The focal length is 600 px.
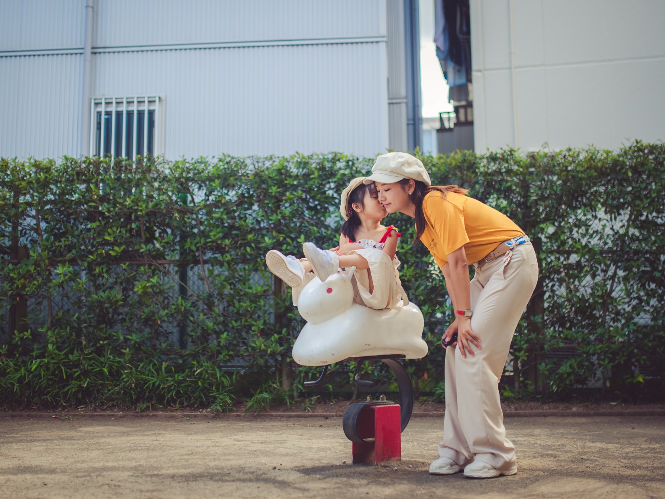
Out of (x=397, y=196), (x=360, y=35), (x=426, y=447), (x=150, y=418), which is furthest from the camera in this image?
(x=360, y=35)

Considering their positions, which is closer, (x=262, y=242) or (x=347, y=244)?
(x=347, y=244)

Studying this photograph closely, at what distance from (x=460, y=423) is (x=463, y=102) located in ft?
27.7

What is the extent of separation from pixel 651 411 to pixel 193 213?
4.52 m

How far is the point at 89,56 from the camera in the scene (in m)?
8.34

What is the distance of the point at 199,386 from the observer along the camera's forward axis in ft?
18.1

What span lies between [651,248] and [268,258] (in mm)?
4020

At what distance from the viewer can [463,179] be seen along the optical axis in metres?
5.79

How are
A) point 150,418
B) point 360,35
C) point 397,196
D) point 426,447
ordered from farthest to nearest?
point 360,35 → point 150,418 → point 426,447 → point 397,196

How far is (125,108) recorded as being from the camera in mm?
8241

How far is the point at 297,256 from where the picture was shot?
5.73 meters

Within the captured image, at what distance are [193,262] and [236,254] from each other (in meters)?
0.46

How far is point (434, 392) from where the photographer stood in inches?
225

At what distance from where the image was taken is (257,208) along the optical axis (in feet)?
19.4

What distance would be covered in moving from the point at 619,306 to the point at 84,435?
4694 millimetres

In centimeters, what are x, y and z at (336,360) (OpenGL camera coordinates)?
(2, -57, -307)

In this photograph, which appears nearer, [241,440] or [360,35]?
[241,440]

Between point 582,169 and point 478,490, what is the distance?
3.85m

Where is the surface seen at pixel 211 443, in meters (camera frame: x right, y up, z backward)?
(-0.81, -1.30, -4.03)

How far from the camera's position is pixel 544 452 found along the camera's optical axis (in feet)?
12.0

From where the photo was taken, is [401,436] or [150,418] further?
[150,418]

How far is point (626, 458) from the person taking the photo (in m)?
3.45

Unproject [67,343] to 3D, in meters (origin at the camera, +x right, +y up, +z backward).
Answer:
(-2.51, -0.89, -5.67)
